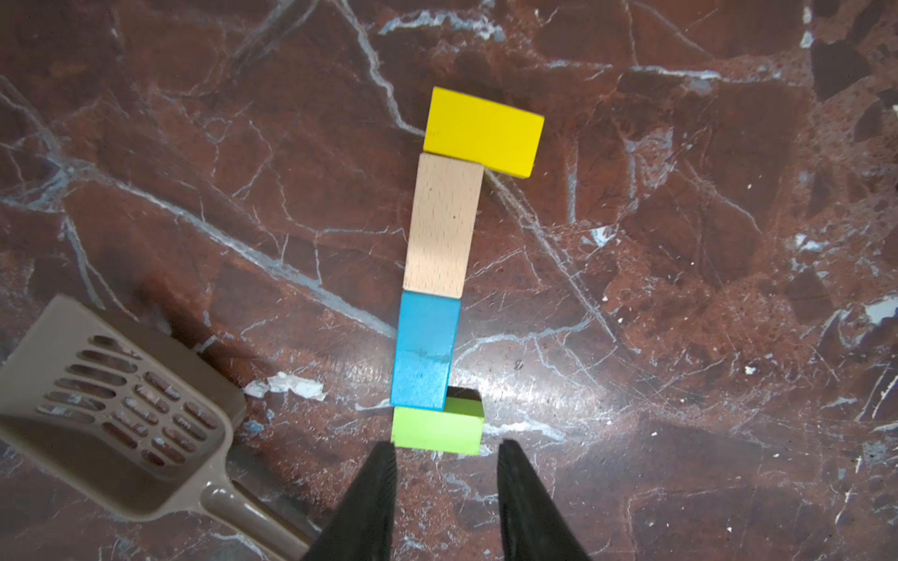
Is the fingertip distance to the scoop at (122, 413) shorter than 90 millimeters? no
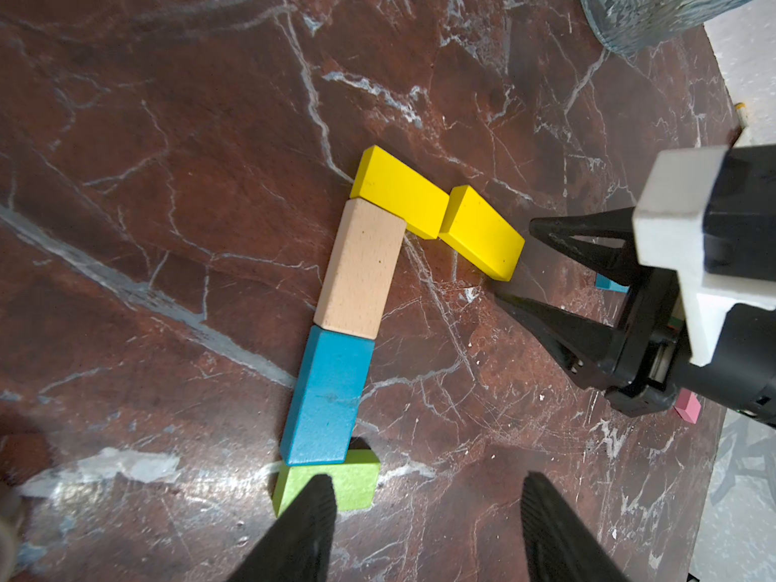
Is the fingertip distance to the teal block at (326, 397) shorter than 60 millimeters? no
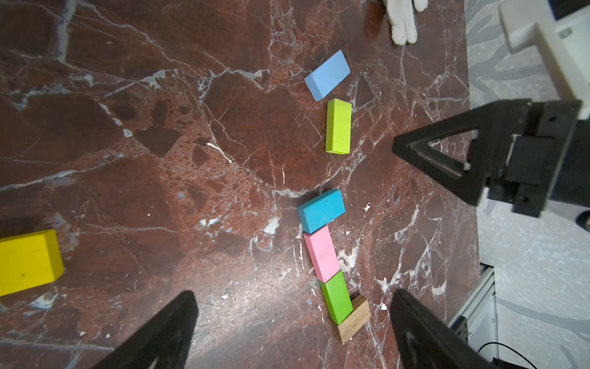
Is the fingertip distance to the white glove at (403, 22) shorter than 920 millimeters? yes
